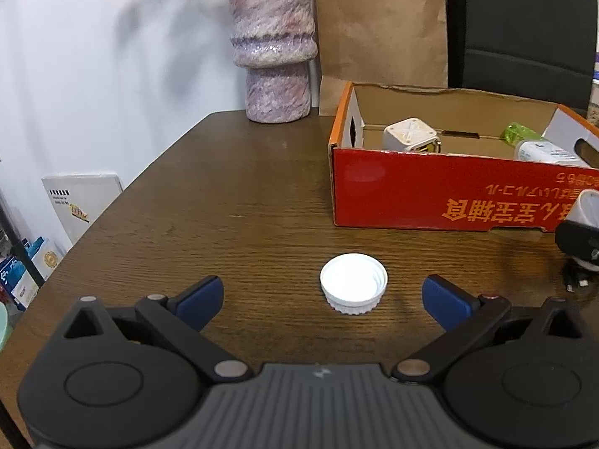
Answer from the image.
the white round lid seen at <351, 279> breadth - 0.041 metres
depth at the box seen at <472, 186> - 0.217 metres
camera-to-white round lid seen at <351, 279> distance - 0.189 metres
